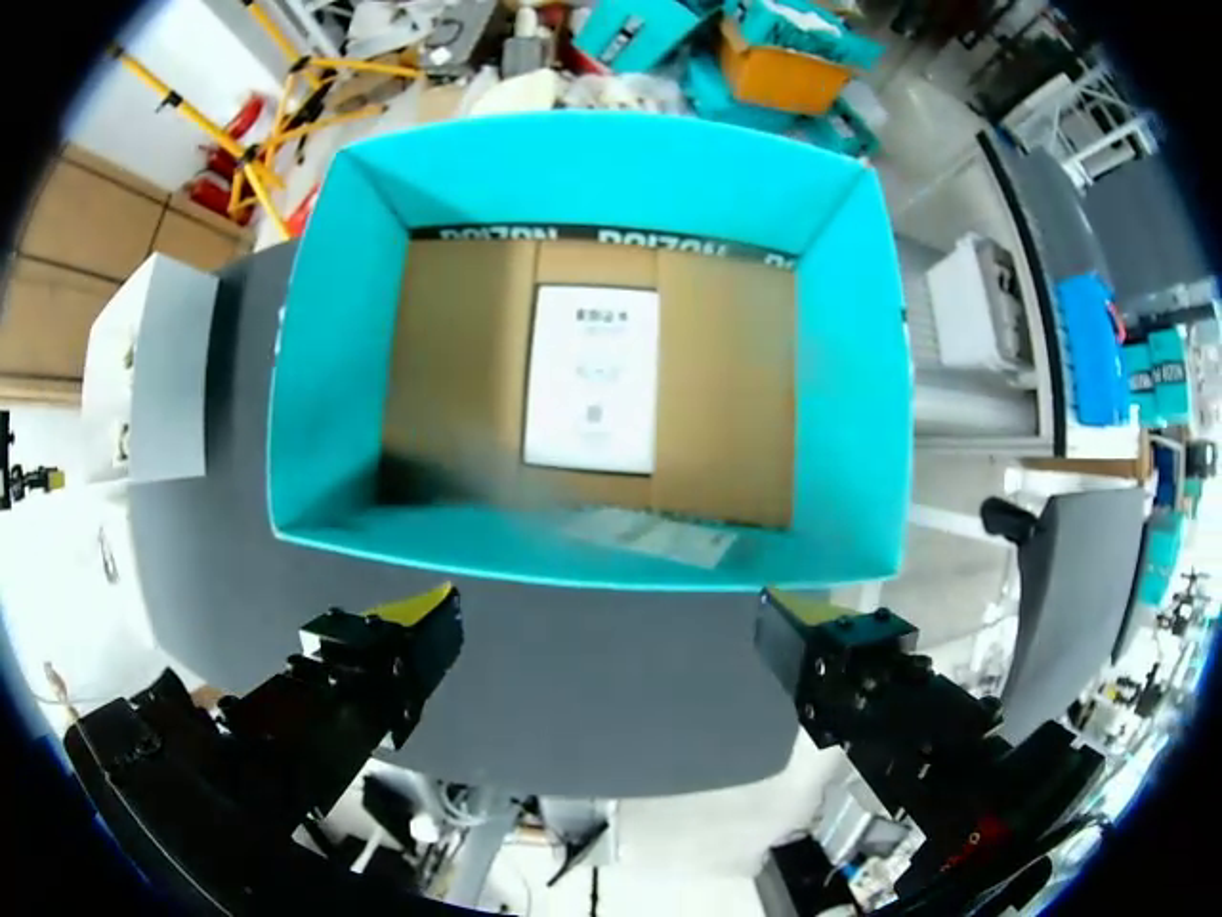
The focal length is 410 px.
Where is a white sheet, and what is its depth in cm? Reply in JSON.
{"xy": [590, 379], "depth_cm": 34.4}
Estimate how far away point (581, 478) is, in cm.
34.4
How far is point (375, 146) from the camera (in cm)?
19.7
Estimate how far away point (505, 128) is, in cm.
20.1
